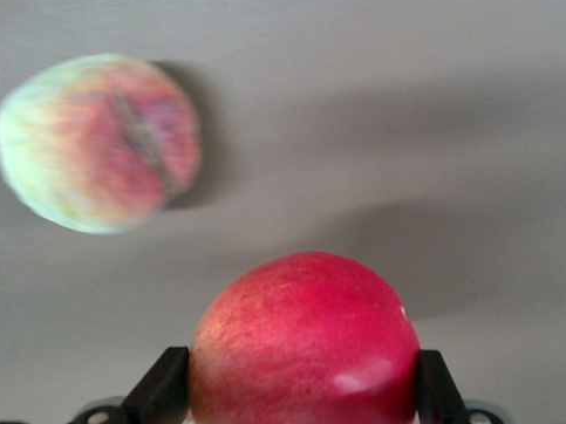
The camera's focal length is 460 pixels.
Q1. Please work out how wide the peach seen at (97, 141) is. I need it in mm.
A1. Maybe 79 mm.

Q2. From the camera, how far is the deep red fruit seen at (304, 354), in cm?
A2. It's about 13.0 cm away.

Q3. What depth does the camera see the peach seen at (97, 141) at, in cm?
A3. The camera is 17.2 cm from the peach seen at (97, 141).

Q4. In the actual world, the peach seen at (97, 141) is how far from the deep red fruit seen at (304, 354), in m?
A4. I get 0.114 m.

